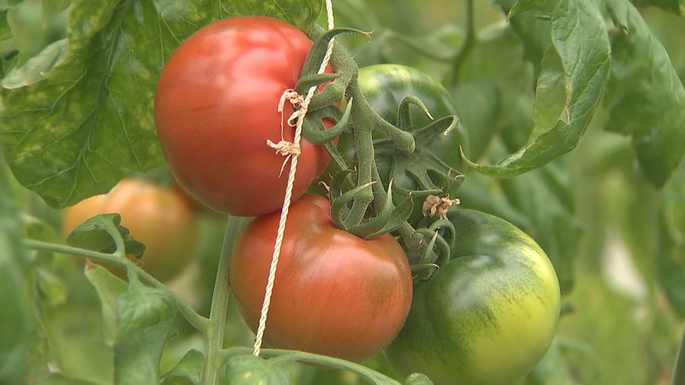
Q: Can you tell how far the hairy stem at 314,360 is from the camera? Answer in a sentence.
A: The hairy stem at 314,360 is at a depth of 46.7 cm.
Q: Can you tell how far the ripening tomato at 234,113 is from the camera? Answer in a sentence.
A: The ripening tomato at 234,113 is at a depth of 47.2 cm.
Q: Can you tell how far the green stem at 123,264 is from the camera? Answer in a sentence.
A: The green stem at 123,264 is at a depth of 46.7 cm.
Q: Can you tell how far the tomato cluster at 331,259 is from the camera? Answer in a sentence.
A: The tomato cluster at 331,259 is at a depth of 47.9 cm.
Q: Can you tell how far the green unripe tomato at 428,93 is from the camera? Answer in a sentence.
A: The green unripe tomato at 428,93 is at a depth of 54.3 cm.
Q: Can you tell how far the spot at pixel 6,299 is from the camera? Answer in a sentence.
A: The spot at pixel 6,299 is at a depth of 38.9 cm.
